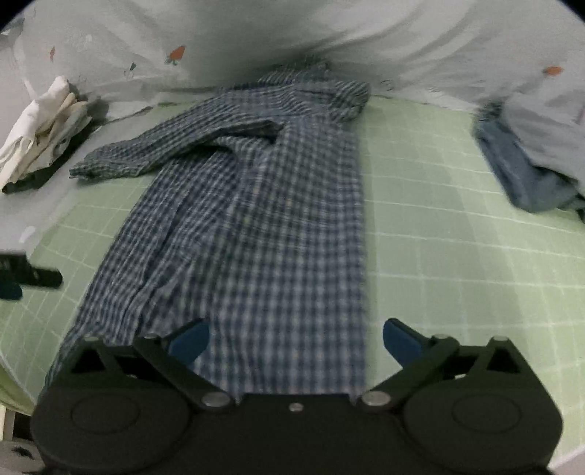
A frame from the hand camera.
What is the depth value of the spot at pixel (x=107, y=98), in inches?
19.6 inches

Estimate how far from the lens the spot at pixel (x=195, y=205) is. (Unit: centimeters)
27.2 centimeters

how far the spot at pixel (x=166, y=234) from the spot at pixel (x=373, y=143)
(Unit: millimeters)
293 millimeters

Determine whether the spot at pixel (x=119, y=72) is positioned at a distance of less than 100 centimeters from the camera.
yep

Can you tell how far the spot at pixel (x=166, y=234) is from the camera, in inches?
10.1 inches

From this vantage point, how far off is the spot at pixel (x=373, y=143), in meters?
0.353 meters

